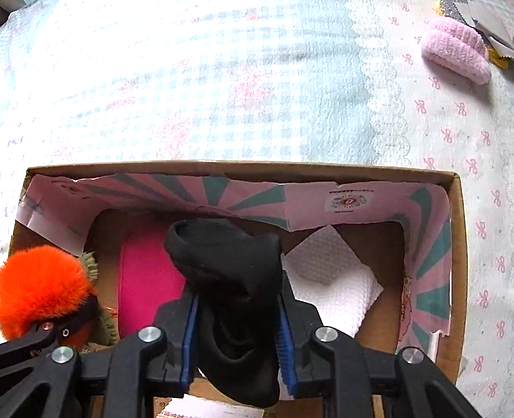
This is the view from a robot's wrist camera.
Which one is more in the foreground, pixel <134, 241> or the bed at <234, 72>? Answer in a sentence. Between the bed at <234, 72> and pixel <134, 241>, the nearer to the camera turns out to be pixel <134, 241>.
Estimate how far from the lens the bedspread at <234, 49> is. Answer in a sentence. The camera is separated from the bedspread at <234, 49> by 0.293 metres.
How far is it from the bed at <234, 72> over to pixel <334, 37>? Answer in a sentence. Measured point to point, the bed at <234, 72> and pixel <334, 37> are 0.120 metres apart.
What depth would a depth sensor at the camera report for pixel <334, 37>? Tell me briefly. Pixel <334, 37> appears at a camera distance of 0.273 metres.
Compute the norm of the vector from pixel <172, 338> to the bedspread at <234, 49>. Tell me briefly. From pixel <172, 338> to the bedspread at <234, 49> it is 0.308 metres.
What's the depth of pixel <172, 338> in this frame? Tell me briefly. Pixel <172, 338> has a depth from the camera of 0.077 metres.
